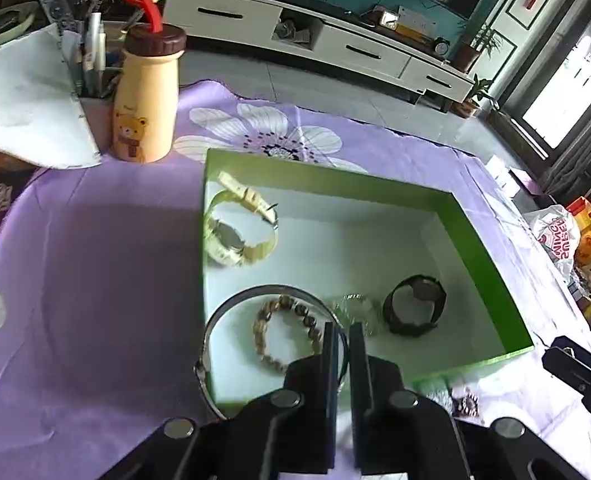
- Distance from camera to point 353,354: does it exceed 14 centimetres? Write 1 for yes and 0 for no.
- 0
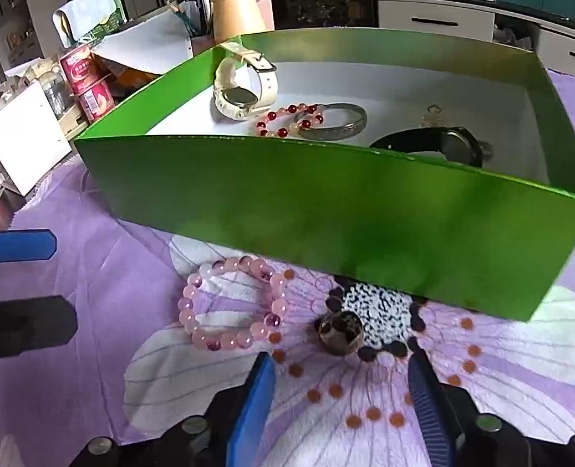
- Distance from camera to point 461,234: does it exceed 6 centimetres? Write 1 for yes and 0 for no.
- 1
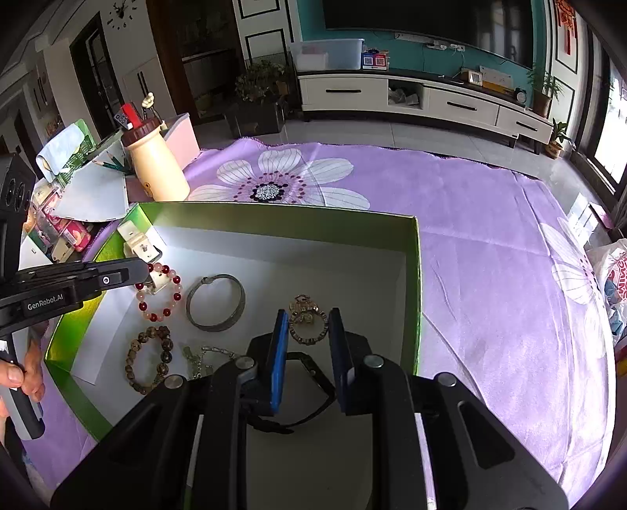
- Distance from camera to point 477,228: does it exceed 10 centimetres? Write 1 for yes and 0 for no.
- 1
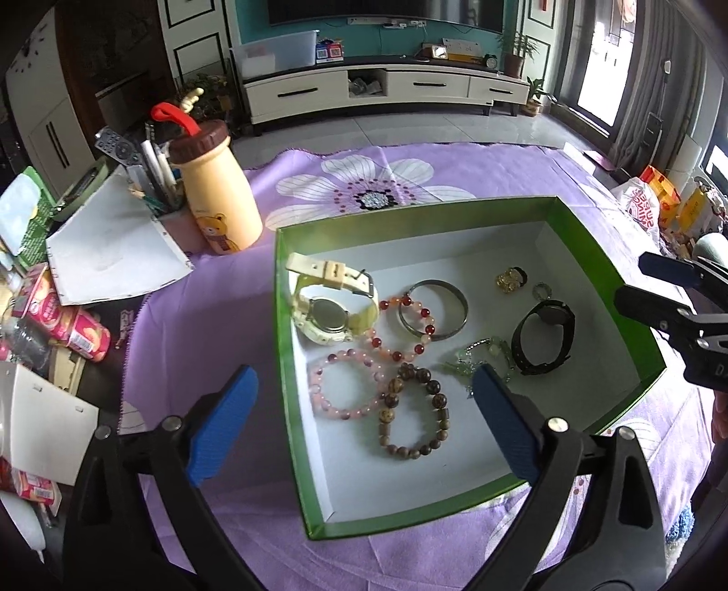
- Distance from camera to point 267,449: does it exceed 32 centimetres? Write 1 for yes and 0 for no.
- 0
